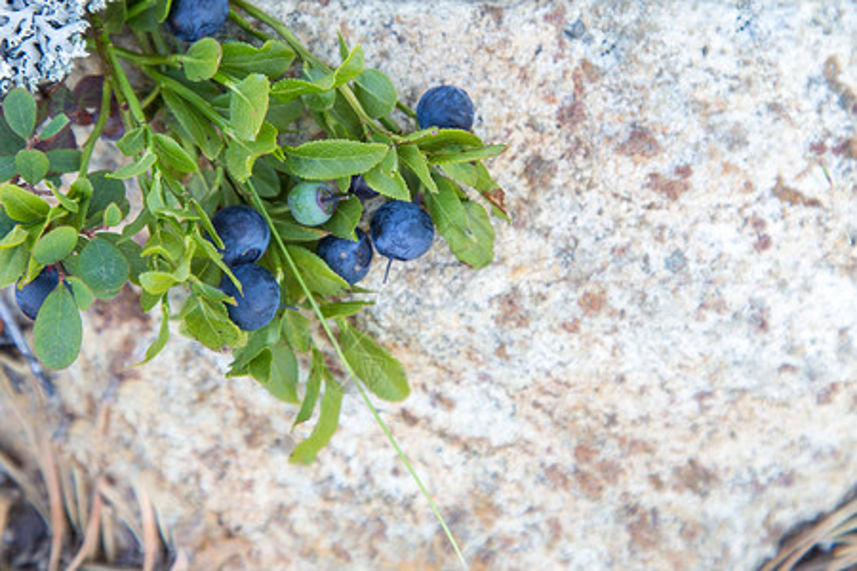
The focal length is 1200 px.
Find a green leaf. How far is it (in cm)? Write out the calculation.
Pixel: (332, 158)
Edges: (286, 162), (385, 155)
Size in pixels = √((385 - 286)² + (162 - 155)²) = 99 px
Actual size ≈ 1.2 cm
Distance = focal length × actual size / size in pixels = 1200 × 1.2 / 99 = 14.5 cm
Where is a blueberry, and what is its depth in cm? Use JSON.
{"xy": [252, 297], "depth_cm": 14.6}
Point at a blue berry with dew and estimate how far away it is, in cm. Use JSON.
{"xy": [400, 231], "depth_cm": 15.3}
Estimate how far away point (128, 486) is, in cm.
20.4
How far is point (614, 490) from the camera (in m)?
0.19
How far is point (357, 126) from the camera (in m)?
0.16
